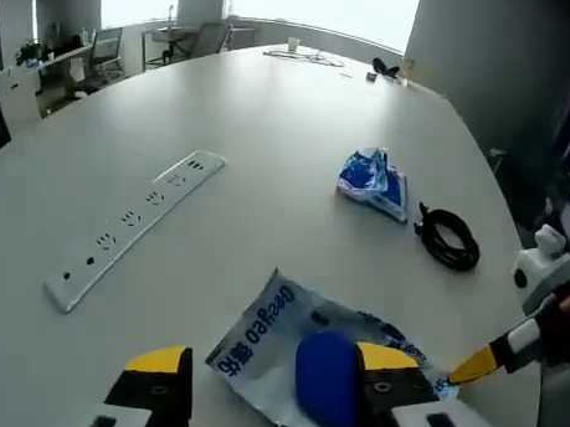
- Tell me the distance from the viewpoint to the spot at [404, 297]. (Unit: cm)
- 25.2 cm.
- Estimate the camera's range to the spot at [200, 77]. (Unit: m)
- 0.700 m.
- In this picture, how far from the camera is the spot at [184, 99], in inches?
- 21.6 in.
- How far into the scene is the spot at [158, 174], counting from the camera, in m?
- 0.335 m.
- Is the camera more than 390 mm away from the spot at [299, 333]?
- Nope.
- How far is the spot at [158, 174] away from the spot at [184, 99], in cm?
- 31.0 cm.
